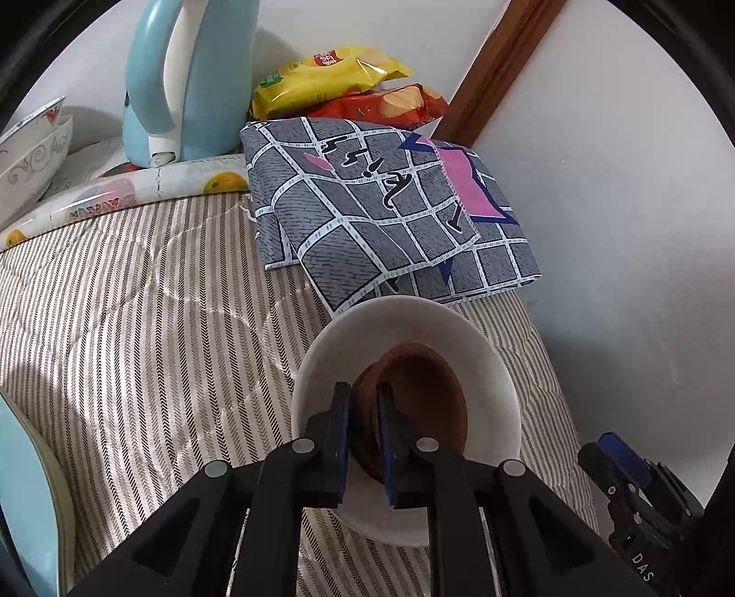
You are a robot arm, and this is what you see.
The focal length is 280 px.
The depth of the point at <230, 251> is 18.9 centimetres.
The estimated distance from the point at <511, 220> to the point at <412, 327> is 20.8 centimetres.
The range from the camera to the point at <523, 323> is 26.9 centimetres.
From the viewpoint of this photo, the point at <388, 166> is 21.6 centimetres away.
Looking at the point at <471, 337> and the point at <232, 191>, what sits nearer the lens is the point at <471, 337>.
